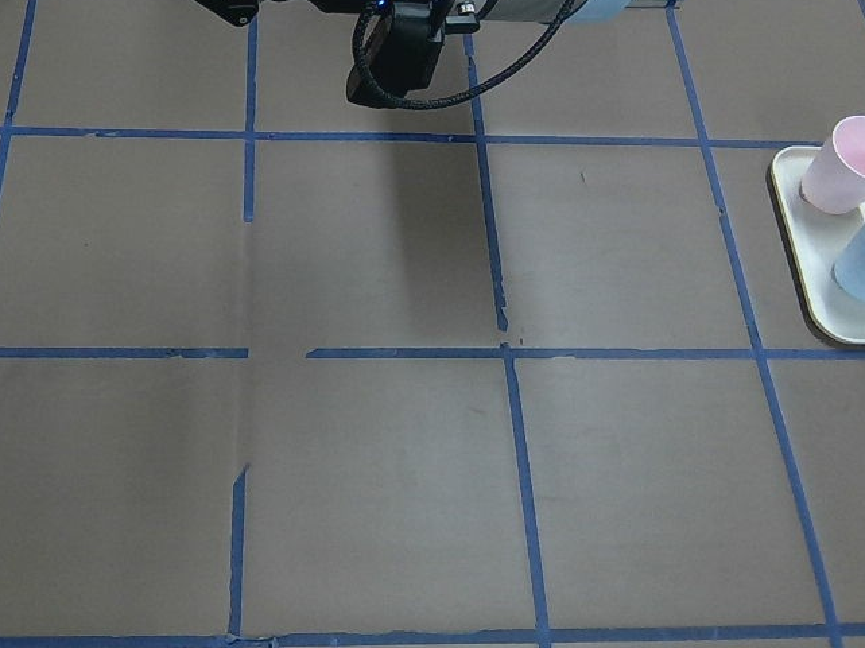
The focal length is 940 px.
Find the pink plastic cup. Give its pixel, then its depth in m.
(861, 155), 0.938 m
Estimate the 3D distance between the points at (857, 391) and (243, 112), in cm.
64.7
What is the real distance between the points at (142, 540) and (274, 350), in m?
0.196
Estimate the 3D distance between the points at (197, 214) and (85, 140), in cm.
14.5
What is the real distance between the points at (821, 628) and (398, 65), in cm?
59.5
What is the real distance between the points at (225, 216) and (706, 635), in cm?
55.0
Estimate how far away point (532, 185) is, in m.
0.949
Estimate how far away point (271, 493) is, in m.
0.792
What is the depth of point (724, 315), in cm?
89.6
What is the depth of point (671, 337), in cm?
87.5
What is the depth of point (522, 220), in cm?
93.8
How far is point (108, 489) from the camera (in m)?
0.789
